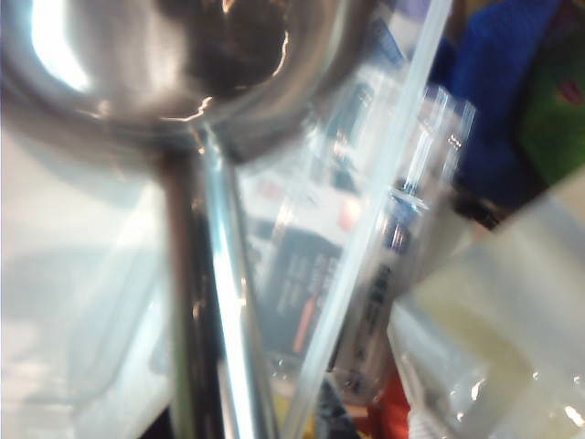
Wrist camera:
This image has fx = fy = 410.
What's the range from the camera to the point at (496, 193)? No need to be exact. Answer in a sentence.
Relative to the camera, the point at (496, 193) sits at a depth of 24 cm.
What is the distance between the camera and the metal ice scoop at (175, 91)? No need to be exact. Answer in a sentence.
Along the camera's viewing axis, the metal ice scoop at (175, 91) is 16 cm out.
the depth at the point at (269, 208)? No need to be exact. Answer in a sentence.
Relative to the camera, the point at (269, 208) sits at a depth of 19 cm.
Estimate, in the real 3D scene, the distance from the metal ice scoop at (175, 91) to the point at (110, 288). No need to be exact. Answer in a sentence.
The vector from the metal ice scoop at (175, 91) to the point at (110, 288) has a length of 8 cm.
